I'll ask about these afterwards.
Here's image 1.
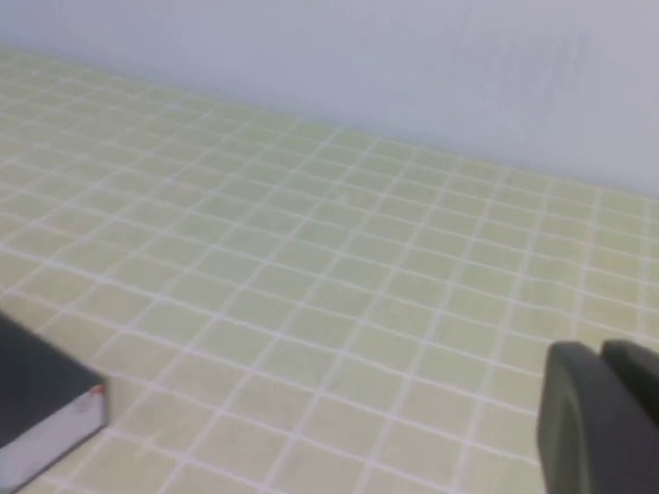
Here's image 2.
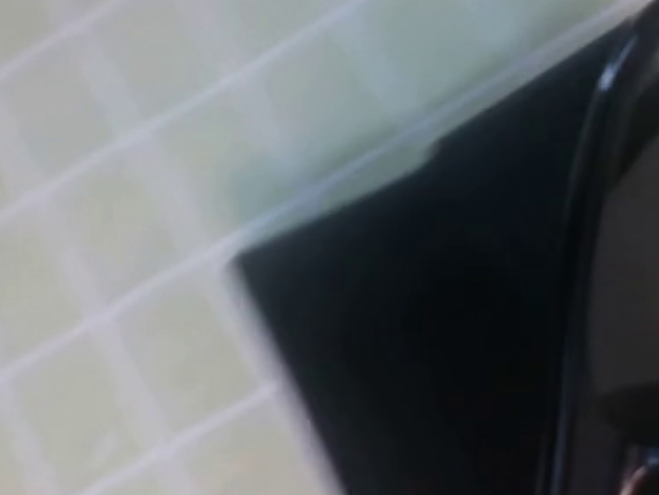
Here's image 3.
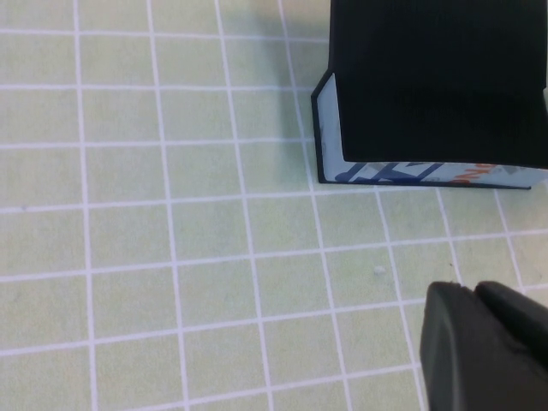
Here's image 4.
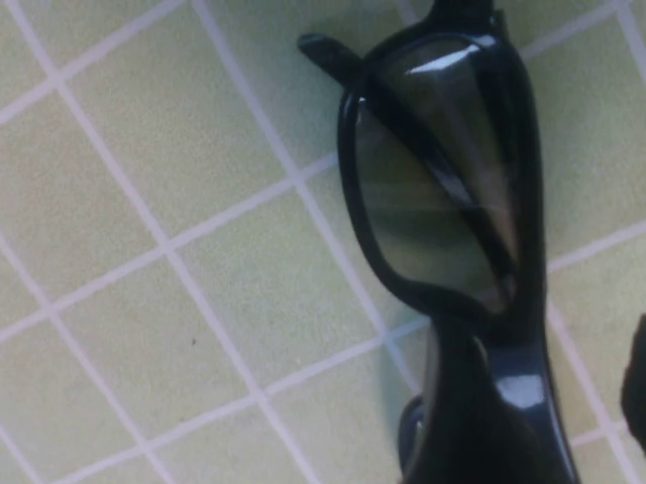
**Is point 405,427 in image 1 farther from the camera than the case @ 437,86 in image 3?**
Yes

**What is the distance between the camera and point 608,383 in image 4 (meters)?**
0.157

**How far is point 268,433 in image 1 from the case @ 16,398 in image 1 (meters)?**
0.137

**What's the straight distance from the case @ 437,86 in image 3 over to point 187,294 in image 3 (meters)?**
0.216

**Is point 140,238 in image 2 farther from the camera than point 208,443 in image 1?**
No

